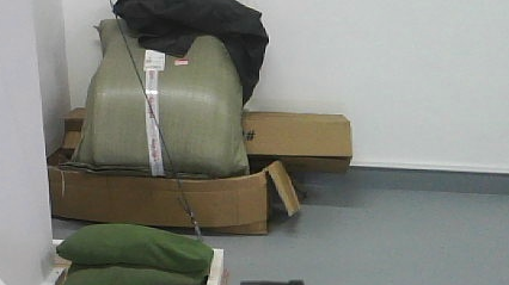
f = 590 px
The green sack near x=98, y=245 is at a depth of 1.79 metres.
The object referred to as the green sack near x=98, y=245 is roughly 0.45 metres long.
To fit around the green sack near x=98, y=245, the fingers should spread 0.12 metres.
